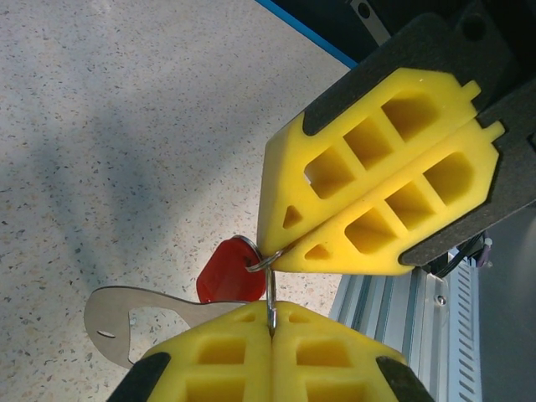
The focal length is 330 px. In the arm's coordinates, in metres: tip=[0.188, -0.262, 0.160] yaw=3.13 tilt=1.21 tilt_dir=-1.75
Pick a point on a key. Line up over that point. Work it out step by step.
Key: at (228, 274)
Where the gripper would land: (170, 398)
Gap right in the picture ≈ -0.011 m, after correcting for the viewing angle (in raw pixels, the point is right of the landing spot)
Gap up in the picture ≈ 0.018 m
Picture right, in the arm's axes = (cos(yaw), sin(yaw)) = (cos(3.13), sin(3.13)) = (-1.000, 0.012)
Picture up, in the arm's axes = (-sin(yaw), cos(yaw)) = (-0.012, -1.000)
Move = gap right × picture right + gap up × picture up = -0.011 × (-1.000, 0.012) + 0.018 × (-0.012, -1.000) = (0.011, -0.018) m
Goal = tip + move = (0.188, -0.262) + (0.011, -0.018) = (0.199, -0.280) m
Distance to move = √(0.011² + (-0.018)²) = 0.021 m
Lined up before the move (within 0.02 m)? 0.021 ≥ 0.02, so no
